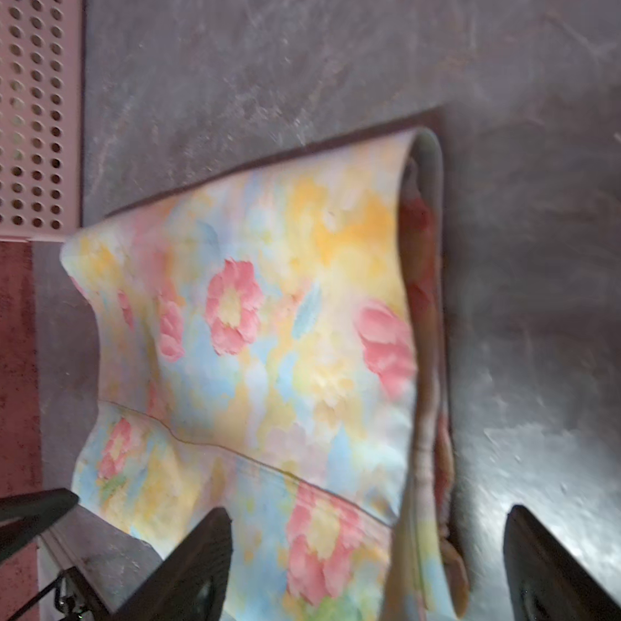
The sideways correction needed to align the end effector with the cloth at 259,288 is 48 millimetres left.
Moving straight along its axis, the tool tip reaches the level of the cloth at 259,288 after 109 millimetres.
